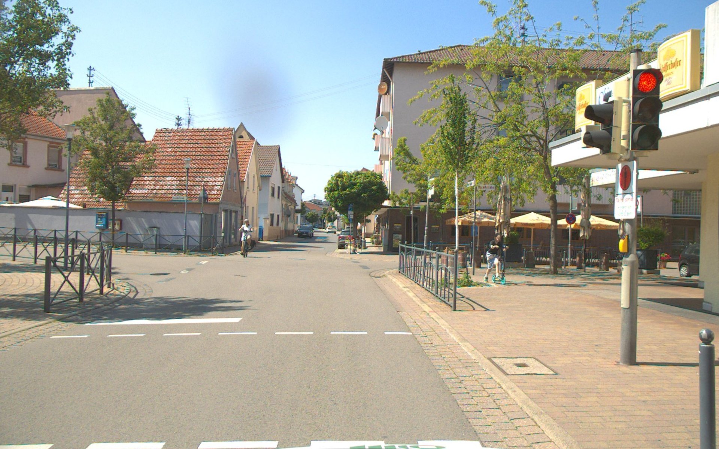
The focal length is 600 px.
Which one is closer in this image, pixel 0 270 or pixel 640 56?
pixel 640 56

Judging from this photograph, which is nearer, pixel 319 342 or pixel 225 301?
pixel 319 342

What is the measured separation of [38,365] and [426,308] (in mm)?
6513

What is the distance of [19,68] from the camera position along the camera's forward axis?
459 inches

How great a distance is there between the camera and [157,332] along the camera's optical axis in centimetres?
846

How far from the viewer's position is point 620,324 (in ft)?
29.3

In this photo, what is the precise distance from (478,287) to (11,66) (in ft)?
34.7

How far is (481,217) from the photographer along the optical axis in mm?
33404

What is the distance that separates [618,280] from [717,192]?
23.7 ft

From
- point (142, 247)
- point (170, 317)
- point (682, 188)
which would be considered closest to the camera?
point (170, 317)

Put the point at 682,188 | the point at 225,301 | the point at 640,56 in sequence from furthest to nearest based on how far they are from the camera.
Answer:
the point at 682,188, the point at 225,301, the point at 640,56

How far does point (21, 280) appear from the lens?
16.1 metres

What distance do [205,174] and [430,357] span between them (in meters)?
34.0

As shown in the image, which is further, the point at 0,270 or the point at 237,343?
the point at 0,270

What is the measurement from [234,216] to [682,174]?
108ft

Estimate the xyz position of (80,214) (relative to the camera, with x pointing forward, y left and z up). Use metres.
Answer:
(34.80, 16.41, 0.33)

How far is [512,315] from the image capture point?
389 inches

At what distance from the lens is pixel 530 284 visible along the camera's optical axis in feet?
49.6

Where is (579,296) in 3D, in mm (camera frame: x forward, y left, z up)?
(12655, -4479, -1503)

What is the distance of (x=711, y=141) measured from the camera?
949 centimetres

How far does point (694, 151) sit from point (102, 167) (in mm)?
29197

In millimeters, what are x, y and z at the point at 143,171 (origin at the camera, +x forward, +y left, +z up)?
(35178, 12926, 2731)

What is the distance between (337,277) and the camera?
18.6 metres
